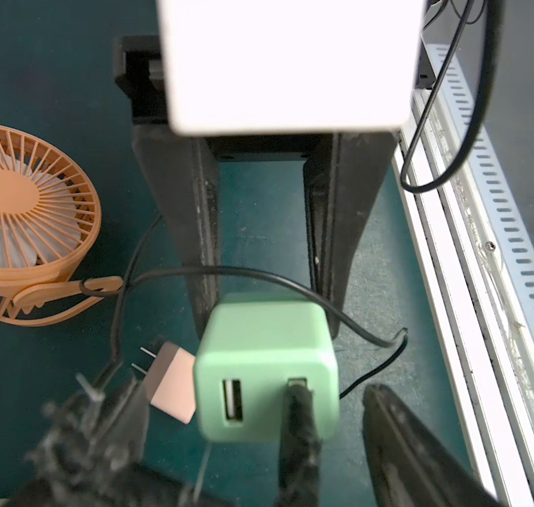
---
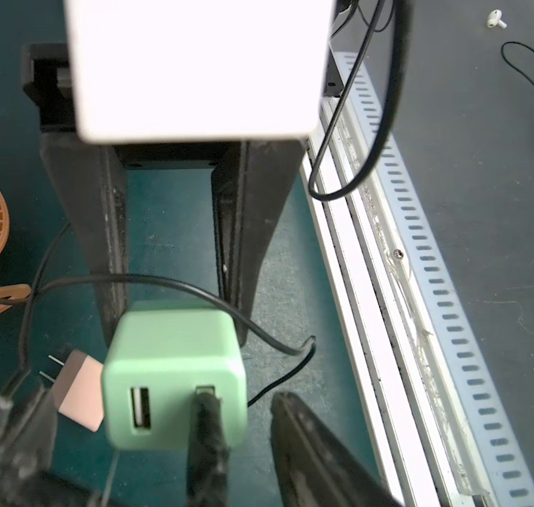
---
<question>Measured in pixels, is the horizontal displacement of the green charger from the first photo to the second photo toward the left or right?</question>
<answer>left</answer>
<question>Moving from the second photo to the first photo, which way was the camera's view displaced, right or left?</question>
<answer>left</answer>
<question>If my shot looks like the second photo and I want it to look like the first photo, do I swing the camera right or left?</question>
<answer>left</answer>
